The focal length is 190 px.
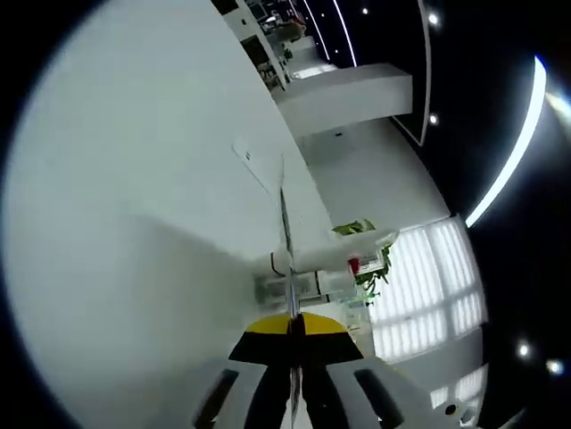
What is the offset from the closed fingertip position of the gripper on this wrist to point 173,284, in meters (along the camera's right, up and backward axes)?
(-0.095, 0.002, 0.000)

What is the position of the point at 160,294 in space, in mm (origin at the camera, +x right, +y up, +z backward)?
(-101, -52, -109)

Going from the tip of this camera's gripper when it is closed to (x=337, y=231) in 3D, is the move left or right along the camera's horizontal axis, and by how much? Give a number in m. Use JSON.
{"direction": "right", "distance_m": 0.276}

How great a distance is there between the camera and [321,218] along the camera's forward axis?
1.14 m

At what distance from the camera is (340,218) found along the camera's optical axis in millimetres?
2600

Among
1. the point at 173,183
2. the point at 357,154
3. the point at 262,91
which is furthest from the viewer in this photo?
the point at 357,154

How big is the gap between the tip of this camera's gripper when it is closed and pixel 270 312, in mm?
161

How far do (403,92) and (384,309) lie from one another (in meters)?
3.00

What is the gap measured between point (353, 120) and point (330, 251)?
9.594ft

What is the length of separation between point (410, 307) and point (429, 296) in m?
0.28

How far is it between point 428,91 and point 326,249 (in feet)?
9.18

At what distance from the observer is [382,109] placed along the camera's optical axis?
222.4 cm

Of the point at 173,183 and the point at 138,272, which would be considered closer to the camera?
the point at 138,272

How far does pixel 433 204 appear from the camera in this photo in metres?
2.17

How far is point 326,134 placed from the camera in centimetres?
334.3

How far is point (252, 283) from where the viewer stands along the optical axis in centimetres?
23.8

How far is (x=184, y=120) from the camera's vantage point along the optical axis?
0.17 meters

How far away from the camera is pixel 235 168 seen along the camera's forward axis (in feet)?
0.90

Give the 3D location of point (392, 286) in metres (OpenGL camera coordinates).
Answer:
(1.202, -0.747, -1.989)

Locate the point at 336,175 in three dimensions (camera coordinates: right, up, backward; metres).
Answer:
(0.693, 0.793, -2.899)

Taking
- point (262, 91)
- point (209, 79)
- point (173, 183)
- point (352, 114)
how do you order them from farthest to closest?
point (352, 114) > point (262, 91) > point (209, 79) > point (173, 183)

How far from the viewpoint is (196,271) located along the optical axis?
15.5 centimetres

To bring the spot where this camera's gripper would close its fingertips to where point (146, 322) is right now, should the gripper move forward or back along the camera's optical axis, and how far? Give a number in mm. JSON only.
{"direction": "back", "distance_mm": 37}

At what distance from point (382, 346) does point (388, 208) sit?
1.82m

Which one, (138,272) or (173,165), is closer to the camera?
(138,272)

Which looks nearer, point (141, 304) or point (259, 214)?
point (141, 304)

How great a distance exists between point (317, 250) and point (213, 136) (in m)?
0.21
